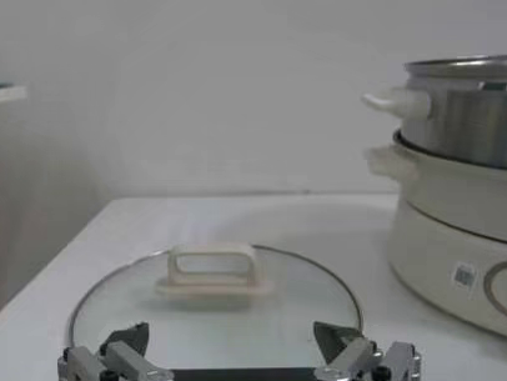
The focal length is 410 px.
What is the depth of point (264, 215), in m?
0.658
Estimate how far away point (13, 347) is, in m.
0.379
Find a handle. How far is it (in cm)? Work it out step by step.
Pixel: (405, 103)
Endpoints: (365, 103), (431, 103)
Apparent span = 431 - 365 = 66 px
Real span: about 5.9 cm
Depth = focal length * real span / apparent span = 410 * 5.9 / 66 = 36.7 cm
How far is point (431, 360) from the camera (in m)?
0.333
